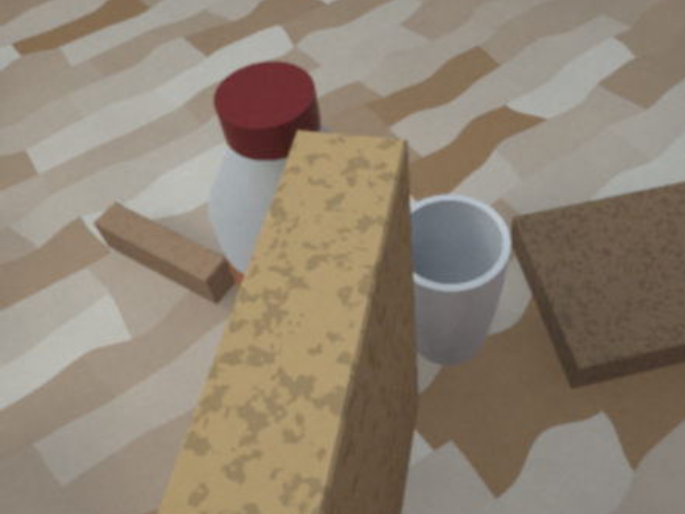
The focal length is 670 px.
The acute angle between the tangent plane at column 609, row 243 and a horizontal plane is 0 degrees.
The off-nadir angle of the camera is 36 degrees.
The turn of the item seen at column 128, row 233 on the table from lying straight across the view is 33 degrees.
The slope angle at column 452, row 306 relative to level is 89 degrees.
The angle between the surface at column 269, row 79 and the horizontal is 0 degrees.
